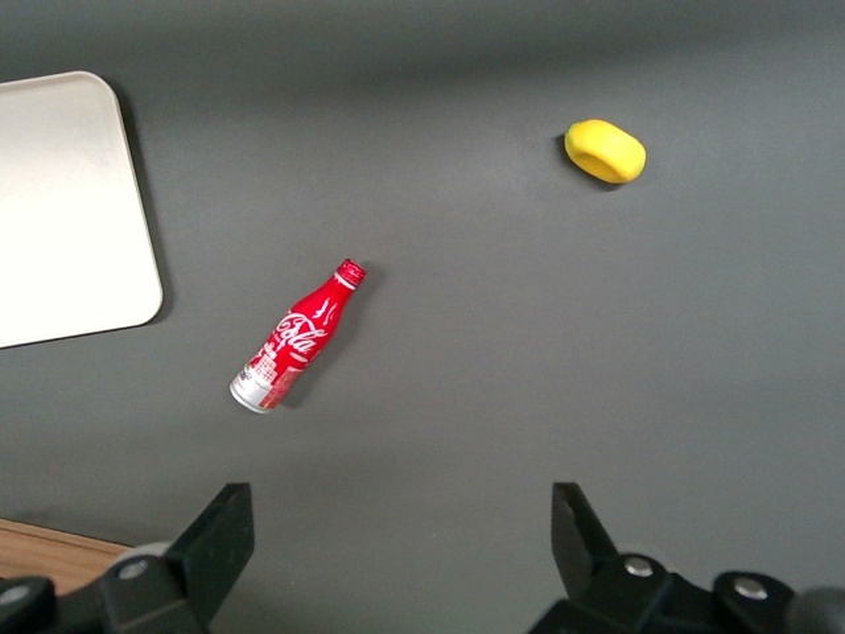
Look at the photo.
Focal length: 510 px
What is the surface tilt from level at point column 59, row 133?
1 deg
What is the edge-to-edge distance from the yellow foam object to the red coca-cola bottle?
24.3 centimeters
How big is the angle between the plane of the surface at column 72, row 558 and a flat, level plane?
77 deg
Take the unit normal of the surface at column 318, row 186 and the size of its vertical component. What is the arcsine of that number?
90 deg
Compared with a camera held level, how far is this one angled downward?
84 deg
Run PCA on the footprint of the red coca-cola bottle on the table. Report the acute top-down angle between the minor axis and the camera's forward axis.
51 deg
